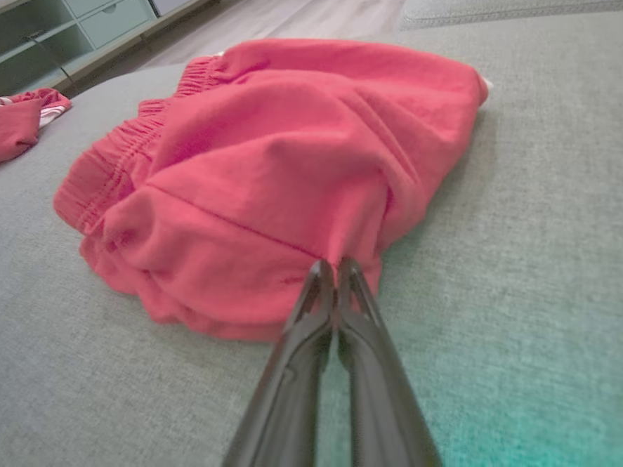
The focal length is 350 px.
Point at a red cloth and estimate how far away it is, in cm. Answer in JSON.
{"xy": [272, 170], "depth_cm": 10.4}
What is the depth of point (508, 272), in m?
0.110
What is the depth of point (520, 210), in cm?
12.4
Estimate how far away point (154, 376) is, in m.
0.126
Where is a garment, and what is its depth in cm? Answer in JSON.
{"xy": [10, 123], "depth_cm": 32.2}
